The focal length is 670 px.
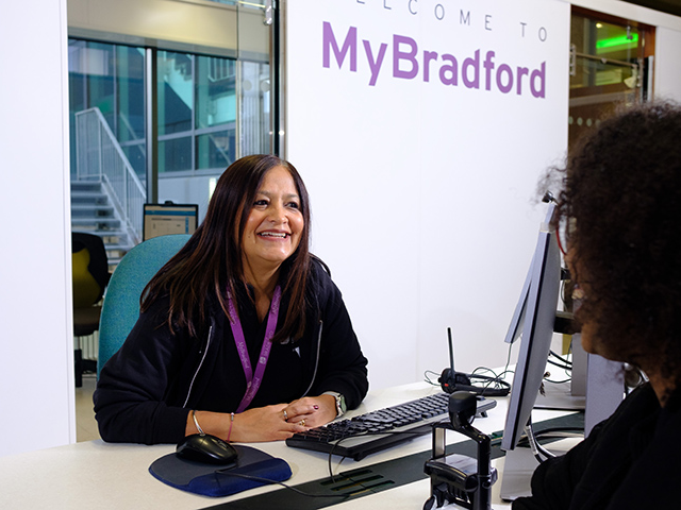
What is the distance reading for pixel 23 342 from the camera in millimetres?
2636

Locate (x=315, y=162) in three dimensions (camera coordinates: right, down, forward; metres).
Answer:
(-0.12, -0.47, 3.36)

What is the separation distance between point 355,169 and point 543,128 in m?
1.46

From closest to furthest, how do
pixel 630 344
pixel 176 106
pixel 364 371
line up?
pixel 630 344
pixel 364 371
pixel 176 106

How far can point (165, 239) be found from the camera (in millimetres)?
1888

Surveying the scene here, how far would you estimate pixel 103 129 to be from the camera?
20.1ft

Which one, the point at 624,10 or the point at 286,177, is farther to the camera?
the point at 624,10

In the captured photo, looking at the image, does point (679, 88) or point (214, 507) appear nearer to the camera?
point (214, 507)

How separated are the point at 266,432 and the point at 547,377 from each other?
900 mm

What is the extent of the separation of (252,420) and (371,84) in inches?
96.1

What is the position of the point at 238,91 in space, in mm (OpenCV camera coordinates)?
(-505, -813, 3348)

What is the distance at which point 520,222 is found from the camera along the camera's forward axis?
4.20m

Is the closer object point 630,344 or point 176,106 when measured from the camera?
point 630,344

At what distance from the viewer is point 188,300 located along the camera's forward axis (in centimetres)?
163

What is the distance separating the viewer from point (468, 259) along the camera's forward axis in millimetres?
3941

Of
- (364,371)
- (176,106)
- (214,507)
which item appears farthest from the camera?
(176,106)

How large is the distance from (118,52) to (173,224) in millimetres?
2522

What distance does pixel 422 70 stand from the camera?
3.69 m

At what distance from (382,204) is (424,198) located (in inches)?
11.6

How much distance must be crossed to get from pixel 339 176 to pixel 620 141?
278 centimetres

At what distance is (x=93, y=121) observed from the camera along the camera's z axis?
6083mm

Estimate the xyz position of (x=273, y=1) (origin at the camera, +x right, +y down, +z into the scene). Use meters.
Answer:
(-0.32, -1.24, 3.28)

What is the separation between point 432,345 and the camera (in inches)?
148
